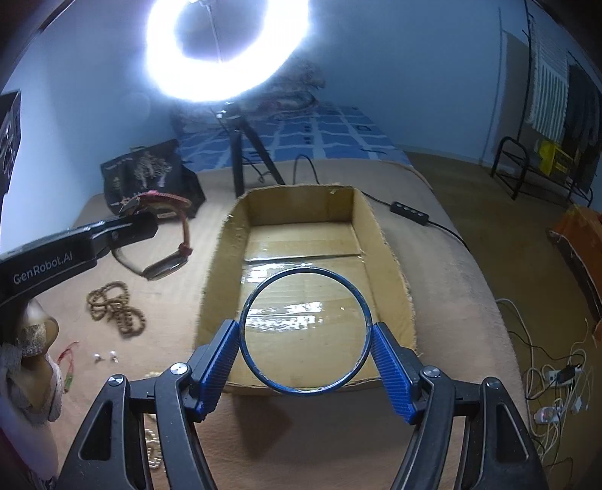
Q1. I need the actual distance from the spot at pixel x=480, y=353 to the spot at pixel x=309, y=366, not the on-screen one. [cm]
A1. 20.1

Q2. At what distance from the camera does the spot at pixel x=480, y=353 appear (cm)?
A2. 18.8

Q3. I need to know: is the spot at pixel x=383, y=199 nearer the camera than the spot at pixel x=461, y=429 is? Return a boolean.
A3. false

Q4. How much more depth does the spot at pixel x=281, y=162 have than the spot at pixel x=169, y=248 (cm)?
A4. 21.1

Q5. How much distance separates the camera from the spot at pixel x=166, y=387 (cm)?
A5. 5.7

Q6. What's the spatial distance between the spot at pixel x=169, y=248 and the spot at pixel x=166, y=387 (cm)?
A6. 33.9

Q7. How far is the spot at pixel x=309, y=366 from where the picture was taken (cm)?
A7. 19.7

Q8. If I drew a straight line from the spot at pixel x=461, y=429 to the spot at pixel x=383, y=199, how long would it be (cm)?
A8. 38.7

